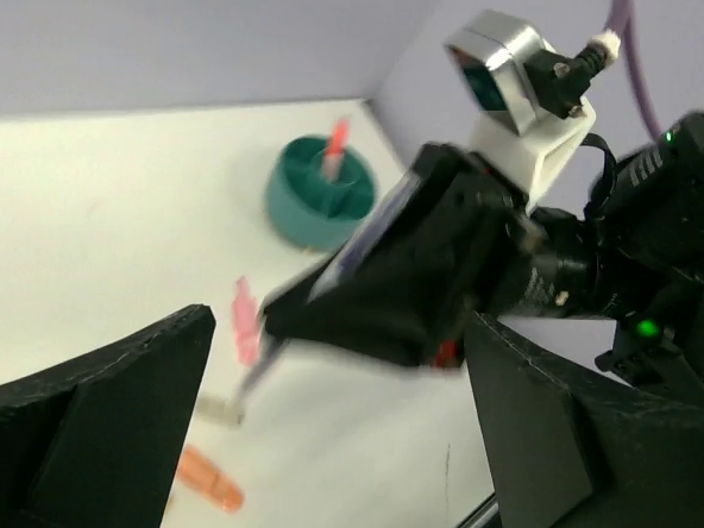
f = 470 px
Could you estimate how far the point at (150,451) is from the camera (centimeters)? ~10.9 cm
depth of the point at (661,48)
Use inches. ~22.4 in
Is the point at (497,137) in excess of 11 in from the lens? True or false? false
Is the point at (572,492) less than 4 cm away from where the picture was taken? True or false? false
